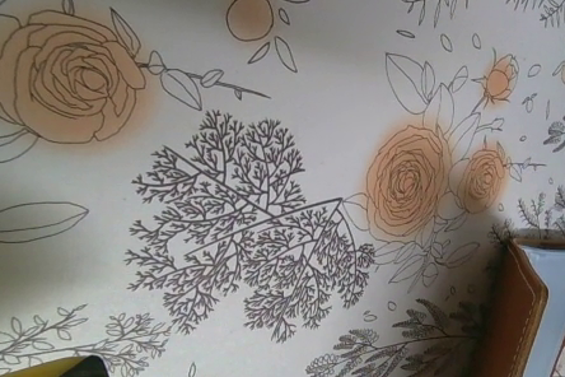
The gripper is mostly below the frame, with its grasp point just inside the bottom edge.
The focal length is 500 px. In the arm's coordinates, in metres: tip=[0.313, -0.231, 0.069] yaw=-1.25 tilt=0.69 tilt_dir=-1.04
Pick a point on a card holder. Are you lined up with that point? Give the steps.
Card holder: pixel (508, 372)
Spot straight below the gripper: (221, 274)
Gap right in the picture ≈ 0.077 m
Gap up in the picture ≈ -0.045 m
Picture right, in the arm's axes = (cos(yaw), sin(yaw)) = (cos(-1.25), sin(-1.25)) = (0.315, -0.949)
Picture up, in the arm's axes = (-sin(yaw), cos(yaw)) = (0.949, 0.315)
Move = gap right × picture right + gap up × picture up = 0.077 × (0.315, -0.949) + (-0.045) × (0.949, 0.315) = (-0.018, -0.087) m
New position = tip + move = (0.313, -0.231) + (-0.018, -0.087) = (0.295, -0.318) m
Distance to move = √((-0.018)² + (-0.087)²) = 0.089 m
Lined up (within 0.02 m)? 0.089 ≥ 0.02, so no
